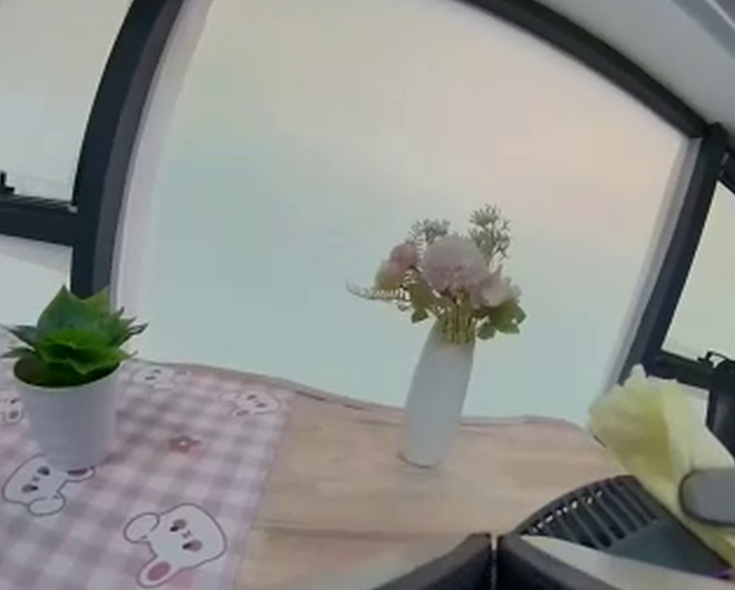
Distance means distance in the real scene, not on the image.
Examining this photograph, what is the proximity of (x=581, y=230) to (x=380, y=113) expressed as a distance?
678 millimetres

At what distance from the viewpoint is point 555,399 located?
1.040 m

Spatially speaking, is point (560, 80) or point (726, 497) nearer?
point (726, 497)

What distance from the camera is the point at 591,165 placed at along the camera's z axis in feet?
3.067

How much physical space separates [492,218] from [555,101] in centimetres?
81.0

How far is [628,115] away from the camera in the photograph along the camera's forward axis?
0.908m

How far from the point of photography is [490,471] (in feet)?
1.407

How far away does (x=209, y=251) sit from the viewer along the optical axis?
977 millimetres

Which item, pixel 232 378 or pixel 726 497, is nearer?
pixel 726 497

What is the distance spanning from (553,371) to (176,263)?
1.169 metres

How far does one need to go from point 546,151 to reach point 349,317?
74.4 cm

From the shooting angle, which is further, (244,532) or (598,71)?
(598,71)

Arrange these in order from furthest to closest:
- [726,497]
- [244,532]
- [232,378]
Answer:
[232,378] > [244,532] > [726,497]

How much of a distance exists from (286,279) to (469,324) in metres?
0.677

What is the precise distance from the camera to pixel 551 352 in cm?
101.5

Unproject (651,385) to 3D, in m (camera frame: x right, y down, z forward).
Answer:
(0.126, 0.038, 0.120)

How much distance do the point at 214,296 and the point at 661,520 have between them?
105.1 centimetres

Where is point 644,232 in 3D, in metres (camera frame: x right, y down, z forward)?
(0.916, -0.258, 0.963)

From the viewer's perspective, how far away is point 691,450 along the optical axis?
10.4cm

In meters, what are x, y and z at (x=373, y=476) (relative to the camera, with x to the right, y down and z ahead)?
(-0.002, 0.215, 0.395)

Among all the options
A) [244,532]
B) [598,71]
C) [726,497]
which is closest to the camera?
[726,497]

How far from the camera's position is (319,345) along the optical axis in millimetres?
1008

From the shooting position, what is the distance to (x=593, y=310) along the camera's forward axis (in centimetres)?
99.9
